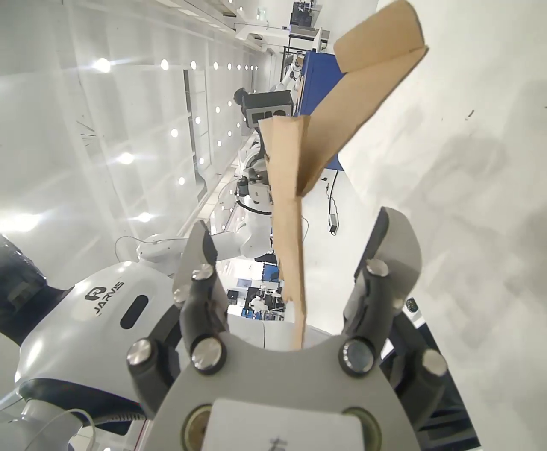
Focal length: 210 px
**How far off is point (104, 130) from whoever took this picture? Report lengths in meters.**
roughly 3.268m

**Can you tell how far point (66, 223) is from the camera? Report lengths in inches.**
roughly 112.8in

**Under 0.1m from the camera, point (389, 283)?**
yes

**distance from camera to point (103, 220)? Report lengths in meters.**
roughly 3.412m

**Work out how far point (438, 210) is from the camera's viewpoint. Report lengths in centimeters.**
roughly 24.3cm

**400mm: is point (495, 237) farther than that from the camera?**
no

